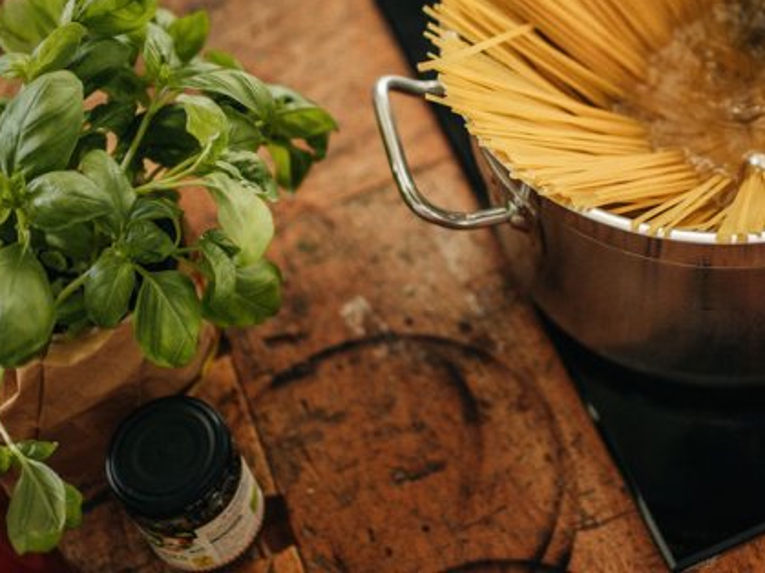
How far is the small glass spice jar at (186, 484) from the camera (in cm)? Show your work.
Endpoints: (138, 408), (236, 561)
Actual size ~ 9.2 cm
Size in pixels = sqrt((236 - 138)**2 + (561 - 408)**2) = 182 px
Focal length ~ 1210 px
Distance = focal length * actual size / size in pixels = 1210 * 9.2 / 182 = 61.2 cm
